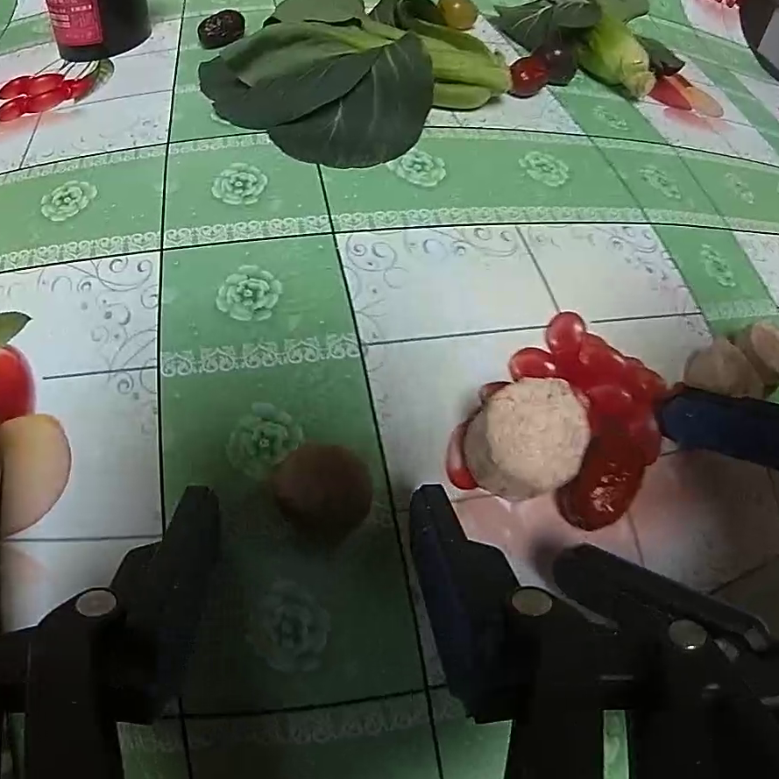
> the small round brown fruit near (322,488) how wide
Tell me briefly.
Something like 0.025m.
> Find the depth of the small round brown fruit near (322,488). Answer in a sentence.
Its depth is about 0.130m.
